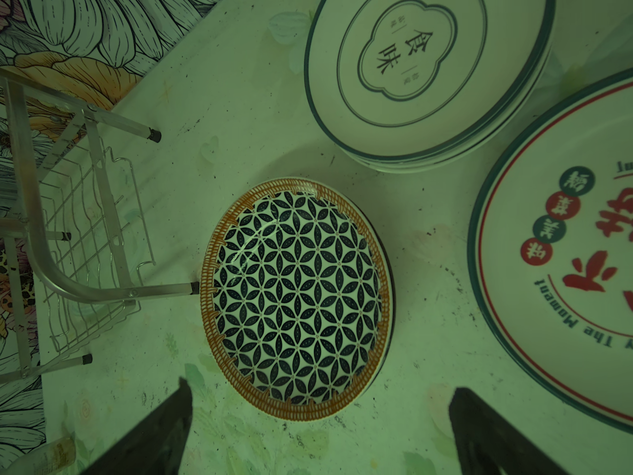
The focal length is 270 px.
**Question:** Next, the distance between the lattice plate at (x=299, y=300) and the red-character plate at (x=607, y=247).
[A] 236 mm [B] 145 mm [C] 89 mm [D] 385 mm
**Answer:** [A] 236 mm

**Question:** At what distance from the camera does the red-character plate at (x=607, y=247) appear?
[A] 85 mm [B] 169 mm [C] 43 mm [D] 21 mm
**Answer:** [B] 169 mm

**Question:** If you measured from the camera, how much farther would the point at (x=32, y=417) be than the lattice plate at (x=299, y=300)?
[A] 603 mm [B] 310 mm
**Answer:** [B] 310 mm

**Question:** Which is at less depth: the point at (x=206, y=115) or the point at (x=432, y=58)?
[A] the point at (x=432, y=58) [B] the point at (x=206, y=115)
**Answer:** [A] the point at (x=432, y=58)

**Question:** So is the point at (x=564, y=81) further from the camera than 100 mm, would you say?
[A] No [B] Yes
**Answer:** [B] Yes

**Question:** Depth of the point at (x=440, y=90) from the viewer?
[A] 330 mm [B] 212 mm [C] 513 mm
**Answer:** [B] 212 mm

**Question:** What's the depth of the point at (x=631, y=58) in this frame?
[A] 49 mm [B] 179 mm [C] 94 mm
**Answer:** [B] 179 mm

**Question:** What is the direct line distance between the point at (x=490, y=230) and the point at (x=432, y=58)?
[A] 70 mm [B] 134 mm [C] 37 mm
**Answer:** [B] 134 mm

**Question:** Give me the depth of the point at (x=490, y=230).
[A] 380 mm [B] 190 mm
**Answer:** [B] 190 mm

